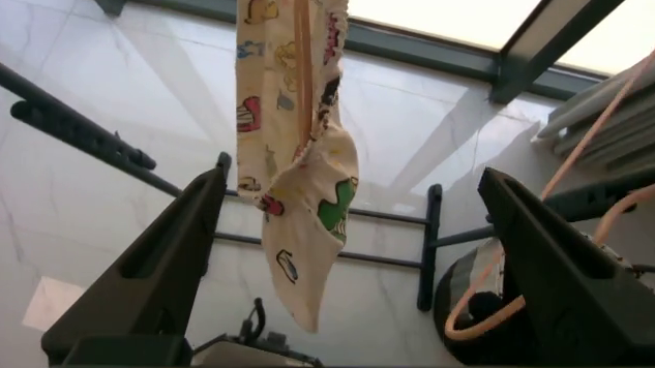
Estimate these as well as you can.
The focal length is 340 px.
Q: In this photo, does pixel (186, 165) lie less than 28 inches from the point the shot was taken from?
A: Nope.
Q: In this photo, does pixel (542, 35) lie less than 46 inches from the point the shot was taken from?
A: Yep.
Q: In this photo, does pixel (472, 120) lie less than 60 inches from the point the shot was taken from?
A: Yep.
